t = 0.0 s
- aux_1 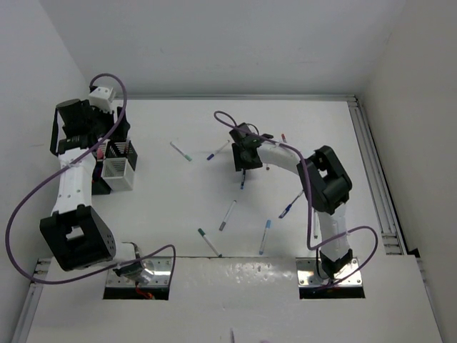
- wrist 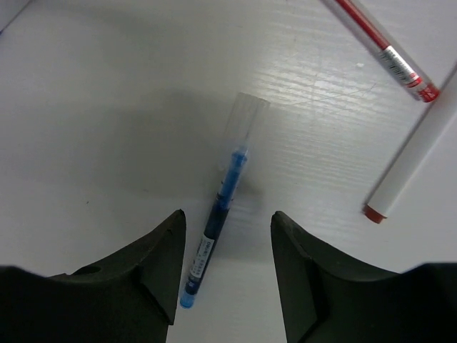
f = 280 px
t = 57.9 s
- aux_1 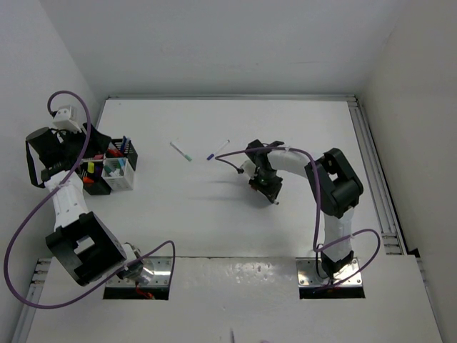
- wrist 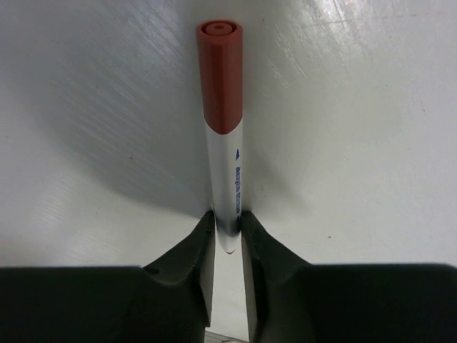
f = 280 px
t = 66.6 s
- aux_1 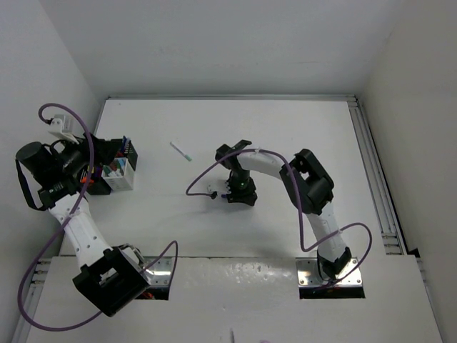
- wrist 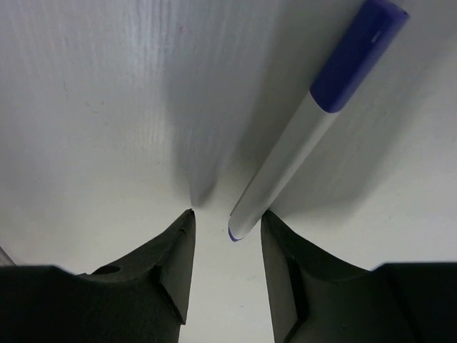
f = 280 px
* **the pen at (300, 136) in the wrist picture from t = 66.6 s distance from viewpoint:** 105 millimeters
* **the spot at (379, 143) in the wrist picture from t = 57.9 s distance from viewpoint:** 106 millimeters
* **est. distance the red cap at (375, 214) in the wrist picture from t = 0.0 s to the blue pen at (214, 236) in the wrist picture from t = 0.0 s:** 95 millimeters
